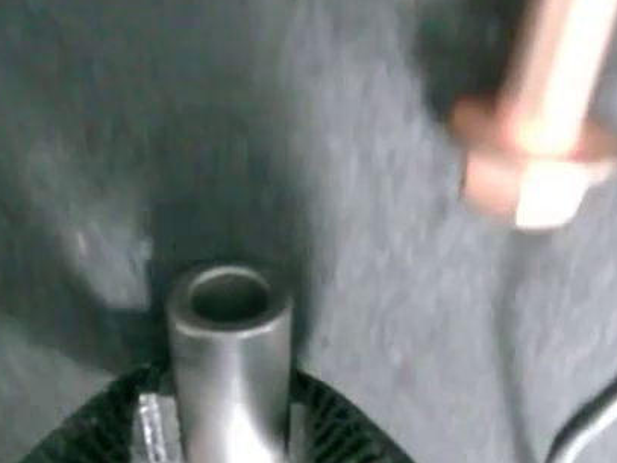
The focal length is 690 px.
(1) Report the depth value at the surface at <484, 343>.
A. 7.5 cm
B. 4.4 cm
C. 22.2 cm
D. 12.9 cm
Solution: D
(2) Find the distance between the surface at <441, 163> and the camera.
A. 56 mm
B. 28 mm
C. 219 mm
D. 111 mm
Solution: D
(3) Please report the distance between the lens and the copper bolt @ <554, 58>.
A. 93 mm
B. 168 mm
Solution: A
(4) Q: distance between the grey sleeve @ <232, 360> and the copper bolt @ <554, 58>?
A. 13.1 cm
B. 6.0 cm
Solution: B
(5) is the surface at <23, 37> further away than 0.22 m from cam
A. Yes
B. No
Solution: B
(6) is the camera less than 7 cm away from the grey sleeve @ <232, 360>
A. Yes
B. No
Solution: B
